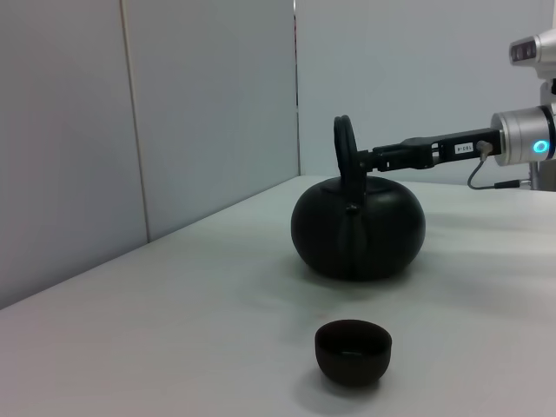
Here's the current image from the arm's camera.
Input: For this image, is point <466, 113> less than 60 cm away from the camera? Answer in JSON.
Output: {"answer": false}
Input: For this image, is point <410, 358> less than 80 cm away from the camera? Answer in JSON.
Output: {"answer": true}
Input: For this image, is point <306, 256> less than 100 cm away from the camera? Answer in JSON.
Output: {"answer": true}
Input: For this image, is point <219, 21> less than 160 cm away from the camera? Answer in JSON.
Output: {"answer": true}
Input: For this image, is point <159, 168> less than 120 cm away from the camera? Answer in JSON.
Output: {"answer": true}
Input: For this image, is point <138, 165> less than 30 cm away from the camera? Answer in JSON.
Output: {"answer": false}
